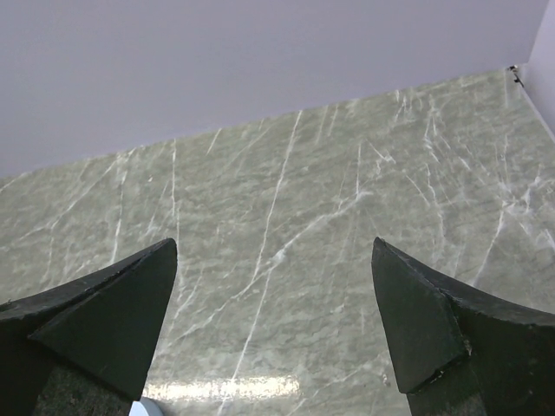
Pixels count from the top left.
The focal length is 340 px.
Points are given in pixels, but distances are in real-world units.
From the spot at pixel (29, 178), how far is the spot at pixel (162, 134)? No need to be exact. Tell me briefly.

I get 31 centimetres.

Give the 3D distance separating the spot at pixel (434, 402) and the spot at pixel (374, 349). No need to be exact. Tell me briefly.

It's about 30 centimetres.

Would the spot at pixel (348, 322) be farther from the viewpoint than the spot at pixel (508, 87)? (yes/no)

No.

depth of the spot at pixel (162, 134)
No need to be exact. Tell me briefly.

64 centimetres, roughly.

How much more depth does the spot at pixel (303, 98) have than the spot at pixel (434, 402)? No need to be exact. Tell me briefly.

The spot at pixel (303, 98) is 49 centimetres farther back.

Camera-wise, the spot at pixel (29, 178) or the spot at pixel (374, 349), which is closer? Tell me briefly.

Pretty sure it's the spot at pixel (374, 349).

